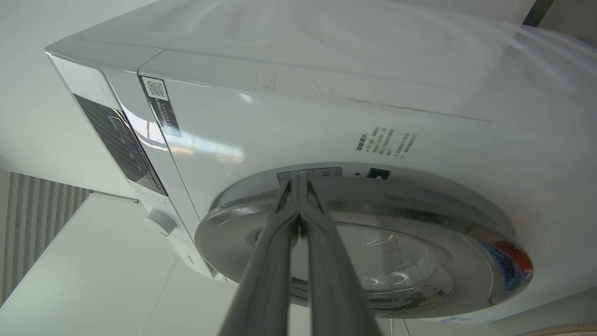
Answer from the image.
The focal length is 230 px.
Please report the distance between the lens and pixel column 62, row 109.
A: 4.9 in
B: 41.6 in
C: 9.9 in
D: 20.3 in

B

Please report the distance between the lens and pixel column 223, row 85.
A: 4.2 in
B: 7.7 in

B

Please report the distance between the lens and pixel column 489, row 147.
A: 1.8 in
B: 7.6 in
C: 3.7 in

B

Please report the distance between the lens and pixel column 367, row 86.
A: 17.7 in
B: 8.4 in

B

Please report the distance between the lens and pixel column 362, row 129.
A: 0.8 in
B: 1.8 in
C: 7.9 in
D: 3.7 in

C

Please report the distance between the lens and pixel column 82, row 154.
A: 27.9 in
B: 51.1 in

B

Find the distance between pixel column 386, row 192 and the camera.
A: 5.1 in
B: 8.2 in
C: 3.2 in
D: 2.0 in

B

